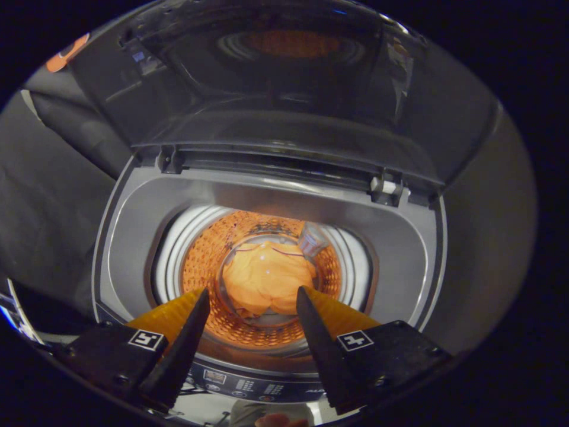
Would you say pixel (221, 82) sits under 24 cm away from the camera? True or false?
true
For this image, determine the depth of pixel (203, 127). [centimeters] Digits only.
14.6
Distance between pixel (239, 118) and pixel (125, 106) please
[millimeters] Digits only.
128
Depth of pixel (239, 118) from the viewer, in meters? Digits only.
0.139
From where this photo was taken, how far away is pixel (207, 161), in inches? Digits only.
7.3
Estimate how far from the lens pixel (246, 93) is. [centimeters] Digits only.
11.5
